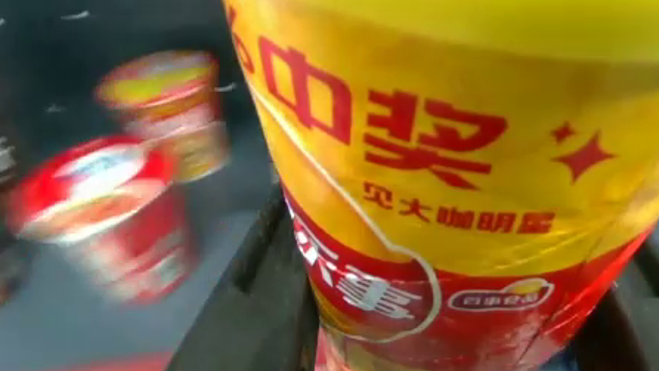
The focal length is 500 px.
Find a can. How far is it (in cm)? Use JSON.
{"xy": [96, 204], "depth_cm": 32.0}
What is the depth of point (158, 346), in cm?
35.9
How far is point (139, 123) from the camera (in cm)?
41.6
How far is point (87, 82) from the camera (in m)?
0.500
